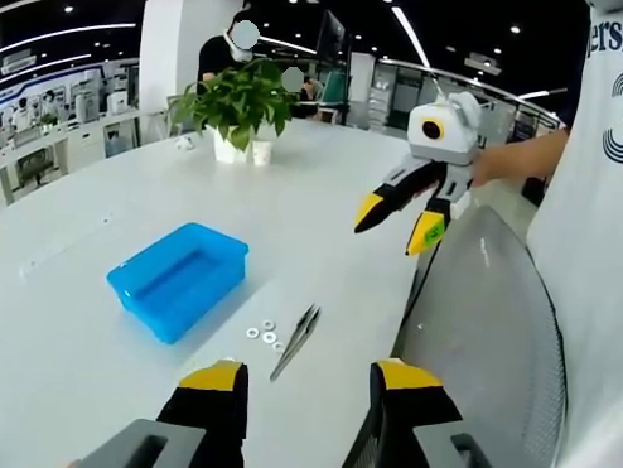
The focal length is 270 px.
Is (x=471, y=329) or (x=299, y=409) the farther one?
(x=471, y=329)

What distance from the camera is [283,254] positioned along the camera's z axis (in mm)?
432

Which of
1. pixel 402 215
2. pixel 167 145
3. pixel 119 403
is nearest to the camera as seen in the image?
pixel 119 403

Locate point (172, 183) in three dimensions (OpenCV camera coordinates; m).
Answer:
(-0.377, -0.141, 0.644)

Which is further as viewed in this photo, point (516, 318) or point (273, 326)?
point (273, 326)

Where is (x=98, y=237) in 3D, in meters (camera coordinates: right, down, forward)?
(-0.418, 0.002, 0.402)

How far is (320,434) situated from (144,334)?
23.0cm

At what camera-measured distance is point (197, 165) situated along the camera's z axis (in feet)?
2.56

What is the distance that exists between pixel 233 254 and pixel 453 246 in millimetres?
336

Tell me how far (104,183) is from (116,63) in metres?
5.28

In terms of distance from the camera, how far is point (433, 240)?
24.2 centimetres

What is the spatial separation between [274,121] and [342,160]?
32.1 centimetres

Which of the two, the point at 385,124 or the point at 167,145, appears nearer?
the point at 167,145

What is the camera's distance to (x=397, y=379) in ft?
0.29

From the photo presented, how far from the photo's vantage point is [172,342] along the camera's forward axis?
255mm

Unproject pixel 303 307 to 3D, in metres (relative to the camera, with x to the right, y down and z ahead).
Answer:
(-0.011, 0.095, 0.337)

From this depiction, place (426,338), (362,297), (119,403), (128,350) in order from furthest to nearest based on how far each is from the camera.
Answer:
1. (362,297)
2. (426,338)
3. (128,350)
4. (119,403)

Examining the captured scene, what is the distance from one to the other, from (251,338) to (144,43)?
4.02 metres

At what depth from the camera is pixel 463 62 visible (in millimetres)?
4117

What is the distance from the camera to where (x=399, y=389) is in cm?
8.2

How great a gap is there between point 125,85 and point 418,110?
19.068 ft

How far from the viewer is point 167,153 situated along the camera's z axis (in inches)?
35.44

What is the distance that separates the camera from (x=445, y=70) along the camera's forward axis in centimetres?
458.4
